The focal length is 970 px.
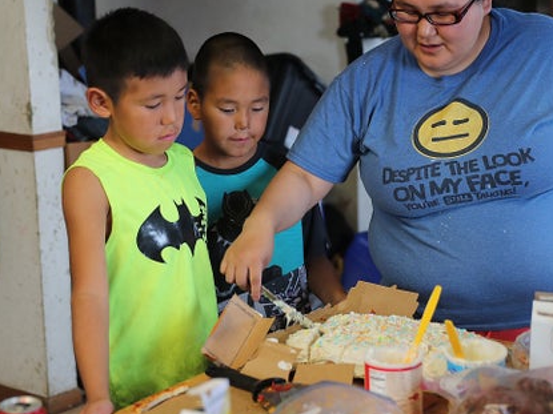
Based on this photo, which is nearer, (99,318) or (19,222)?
(99,318)

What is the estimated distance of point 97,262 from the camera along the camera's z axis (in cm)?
176

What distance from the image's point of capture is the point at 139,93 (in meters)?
1.88

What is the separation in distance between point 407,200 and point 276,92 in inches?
102

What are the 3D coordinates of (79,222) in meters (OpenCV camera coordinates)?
(-0.36, 0.03, 1.78)

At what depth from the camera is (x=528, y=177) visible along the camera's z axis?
6.36ft

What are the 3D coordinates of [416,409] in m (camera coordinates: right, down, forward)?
(0.21, 0.31, 1.50)

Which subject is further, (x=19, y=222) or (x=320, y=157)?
(x=19, y=222)

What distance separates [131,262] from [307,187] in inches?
17.4

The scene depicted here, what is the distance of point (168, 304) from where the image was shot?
1897 mm

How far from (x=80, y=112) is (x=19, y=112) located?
346 mm

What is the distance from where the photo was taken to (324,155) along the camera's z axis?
2.10 metres

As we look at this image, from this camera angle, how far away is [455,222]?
198cm

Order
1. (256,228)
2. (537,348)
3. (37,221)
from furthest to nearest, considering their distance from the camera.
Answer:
(37,221), (256,228), (537,348)

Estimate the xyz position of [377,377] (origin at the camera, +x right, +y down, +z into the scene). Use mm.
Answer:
(153, 259, 1486)

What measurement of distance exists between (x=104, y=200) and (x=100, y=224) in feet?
0.19

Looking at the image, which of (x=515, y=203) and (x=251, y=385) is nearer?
(x=251, y=385)

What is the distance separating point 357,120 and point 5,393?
8.18 feet

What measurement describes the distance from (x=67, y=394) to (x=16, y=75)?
4.25ft

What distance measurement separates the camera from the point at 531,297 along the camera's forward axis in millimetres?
1982

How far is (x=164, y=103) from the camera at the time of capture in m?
1.90

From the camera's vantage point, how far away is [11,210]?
12.4 feet

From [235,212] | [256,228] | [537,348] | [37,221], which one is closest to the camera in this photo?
[537,348]
